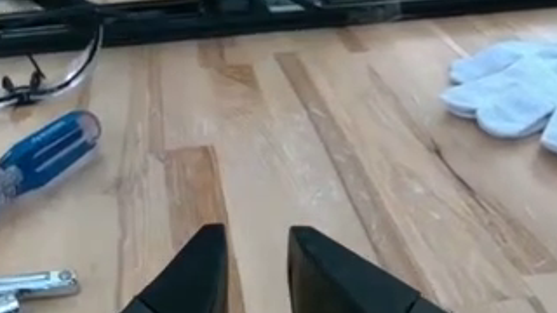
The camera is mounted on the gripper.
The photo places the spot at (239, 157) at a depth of 365 millimetres.
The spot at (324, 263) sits 88 millimetres from the camera.
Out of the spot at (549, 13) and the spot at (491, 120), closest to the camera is the spot at (491, 120).
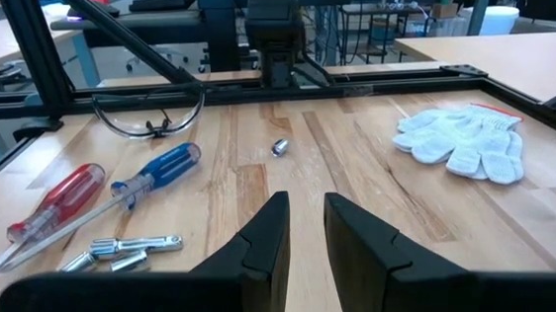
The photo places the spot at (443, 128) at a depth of 415 millimetres.
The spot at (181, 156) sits 355 millimetres from the camera.
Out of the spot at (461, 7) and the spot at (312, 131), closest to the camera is the spot at (312, 131).
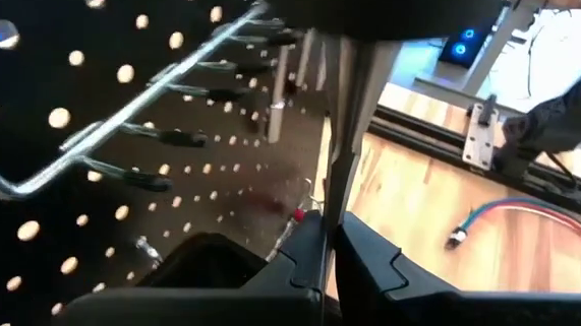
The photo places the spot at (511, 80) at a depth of 2509 millimetres.
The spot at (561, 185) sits 586 millimetres from the camera.
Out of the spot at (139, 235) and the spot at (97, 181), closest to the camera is the spot at (97, 181).
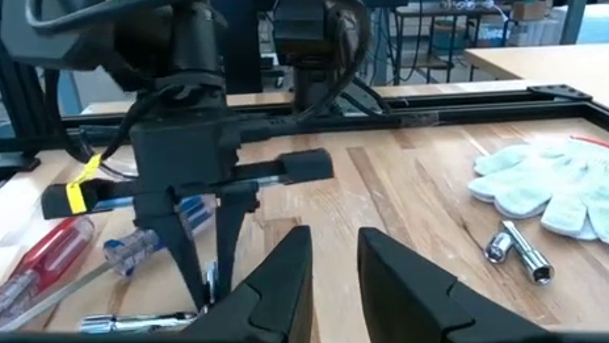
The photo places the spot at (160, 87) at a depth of 243 millimetres.
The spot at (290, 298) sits 67 millimetres from the camera.
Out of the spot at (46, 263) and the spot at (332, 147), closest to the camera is the spot at (46, 263).
